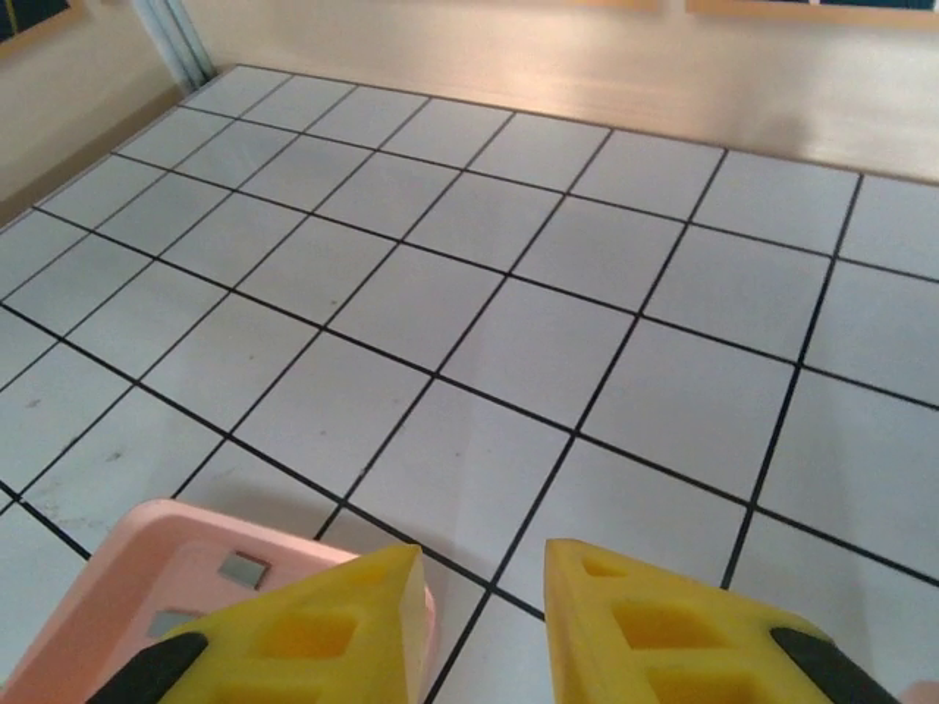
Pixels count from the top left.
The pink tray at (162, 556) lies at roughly 12.7 in from the camera.
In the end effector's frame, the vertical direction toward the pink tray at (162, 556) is down.
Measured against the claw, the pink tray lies left.
